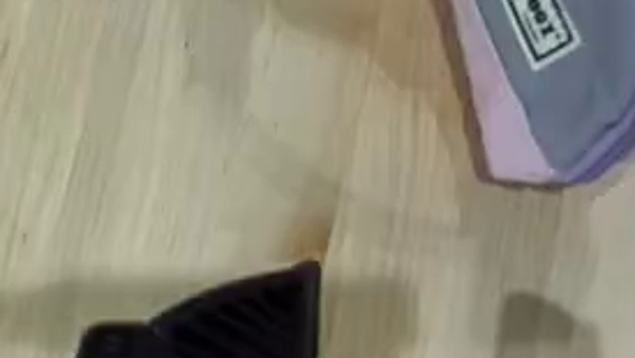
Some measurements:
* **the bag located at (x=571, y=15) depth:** 0.30 m
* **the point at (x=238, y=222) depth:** 0.34 m
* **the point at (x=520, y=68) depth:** 0.31 m
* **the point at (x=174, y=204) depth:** 0.34 m
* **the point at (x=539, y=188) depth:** 0.35 m
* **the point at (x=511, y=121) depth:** 0.32 m
